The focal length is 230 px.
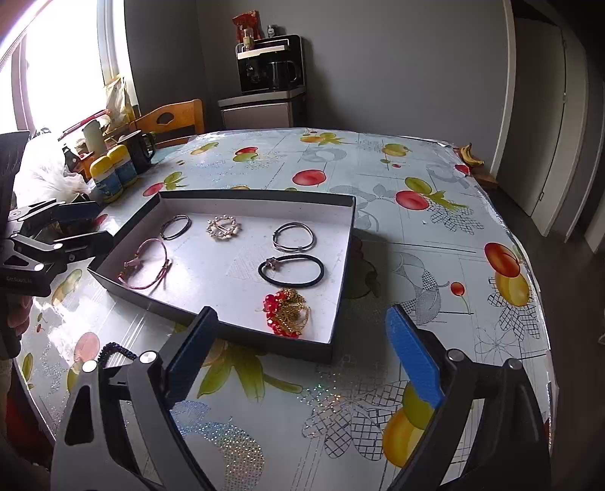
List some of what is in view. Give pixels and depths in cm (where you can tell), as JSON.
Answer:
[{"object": "dark blue beaded bracelet", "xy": [115, 349]}, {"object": "shallow dark box", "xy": [346, 264], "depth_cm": 17.8}, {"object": "banana", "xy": [469, 160], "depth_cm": 85.0}, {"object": "black hair tie", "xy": [291, 270]}, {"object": "wooden chair", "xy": [170, 119], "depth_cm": 72.7}, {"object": "pearl ring clip", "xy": [223, 227]}]

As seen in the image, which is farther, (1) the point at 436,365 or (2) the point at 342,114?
(2) the point at 342,114

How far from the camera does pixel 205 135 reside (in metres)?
0.642

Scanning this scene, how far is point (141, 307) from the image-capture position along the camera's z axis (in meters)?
0.201

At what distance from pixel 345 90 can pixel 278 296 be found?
136.0 cm

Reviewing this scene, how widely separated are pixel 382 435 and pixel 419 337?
100 millimetres

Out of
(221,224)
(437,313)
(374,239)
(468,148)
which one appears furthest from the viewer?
(468,148)

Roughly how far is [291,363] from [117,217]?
42.9 centimetres

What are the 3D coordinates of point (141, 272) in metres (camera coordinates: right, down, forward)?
(-0.195, 0.031, 0.238)

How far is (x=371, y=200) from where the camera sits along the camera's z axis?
307 mm

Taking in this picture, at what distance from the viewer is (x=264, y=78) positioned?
3.616ft

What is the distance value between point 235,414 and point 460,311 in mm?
209

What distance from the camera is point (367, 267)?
8.75 inches

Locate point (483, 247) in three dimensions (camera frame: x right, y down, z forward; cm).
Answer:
(22.8, 0.0, 22.4)

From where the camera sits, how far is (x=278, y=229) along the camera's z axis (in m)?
0.269

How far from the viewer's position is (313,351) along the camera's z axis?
0.459 ft

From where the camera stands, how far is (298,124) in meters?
1.137

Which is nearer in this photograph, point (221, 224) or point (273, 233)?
point (273, 233)
